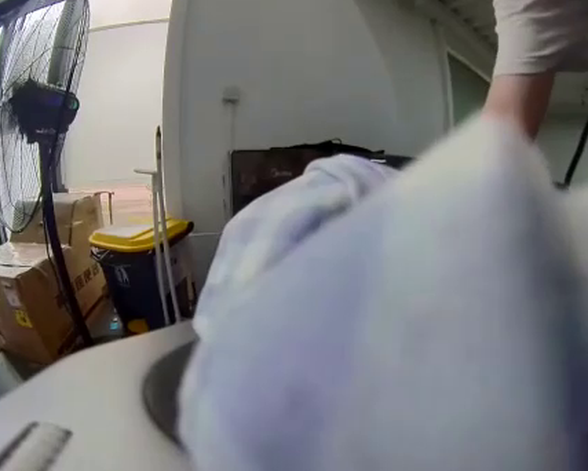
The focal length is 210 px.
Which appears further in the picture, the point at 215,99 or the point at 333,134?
the point at 333,134

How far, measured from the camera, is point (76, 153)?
872 mm

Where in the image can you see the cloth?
(413, 340)

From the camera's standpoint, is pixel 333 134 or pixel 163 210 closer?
pixel 163 210

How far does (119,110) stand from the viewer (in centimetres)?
89.5

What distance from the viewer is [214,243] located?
95.1 centimetres

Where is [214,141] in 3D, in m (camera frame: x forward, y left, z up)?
(0.963, 0.415, 0.496)

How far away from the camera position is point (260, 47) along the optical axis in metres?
0.879

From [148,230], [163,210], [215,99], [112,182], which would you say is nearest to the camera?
[163,210]

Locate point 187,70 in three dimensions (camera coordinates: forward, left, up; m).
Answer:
(0.794, 0.540, 0.866)

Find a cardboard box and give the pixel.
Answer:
(28, 299)

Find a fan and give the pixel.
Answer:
(40, 108)

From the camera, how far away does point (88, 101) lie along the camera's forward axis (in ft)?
2.605

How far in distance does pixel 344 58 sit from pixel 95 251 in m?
1.756

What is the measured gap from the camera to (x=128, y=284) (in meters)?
0.752

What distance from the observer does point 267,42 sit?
2.887 feet

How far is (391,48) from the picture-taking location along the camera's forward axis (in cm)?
115.8

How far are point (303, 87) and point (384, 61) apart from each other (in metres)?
0.750

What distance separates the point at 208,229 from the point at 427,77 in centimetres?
212.1

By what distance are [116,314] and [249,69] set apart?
63.12 inches
